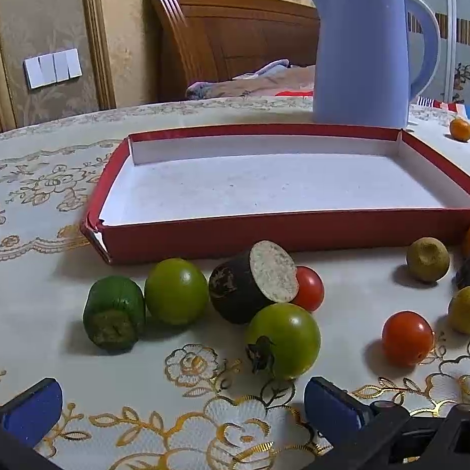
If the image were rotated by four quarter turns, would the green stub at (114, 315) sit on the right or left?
Left.
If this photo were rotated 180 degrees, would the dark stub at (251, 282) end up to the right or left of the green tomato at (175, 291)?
Left.
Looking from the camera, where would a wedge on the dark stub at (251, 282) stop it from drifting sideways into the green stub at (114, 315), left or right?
Left.
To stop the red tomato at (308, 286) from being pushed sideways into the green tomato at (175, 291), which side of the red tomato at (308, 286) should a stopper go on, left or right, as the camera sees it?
Left.
